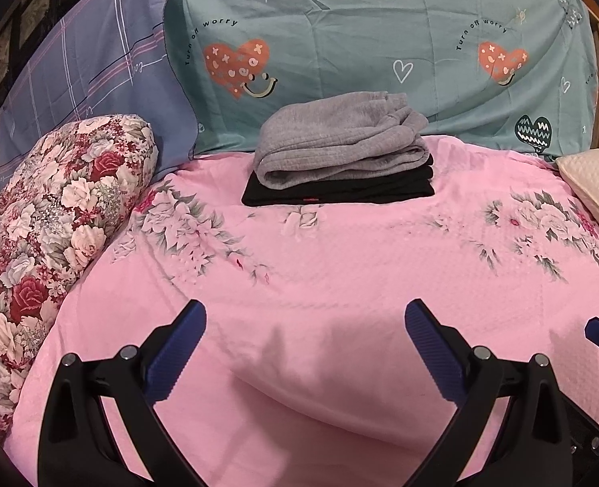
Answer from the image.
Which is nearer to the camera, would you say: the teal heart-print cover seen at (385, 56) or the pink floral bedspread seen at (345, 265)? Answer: pink floral bedspread
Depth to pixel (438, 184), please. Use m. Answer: 0.327
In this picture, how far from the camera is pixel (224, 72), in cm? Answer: 41.9
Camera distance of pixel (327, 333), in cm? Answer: 20.6
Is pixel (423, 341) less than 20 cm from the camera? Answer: Yep
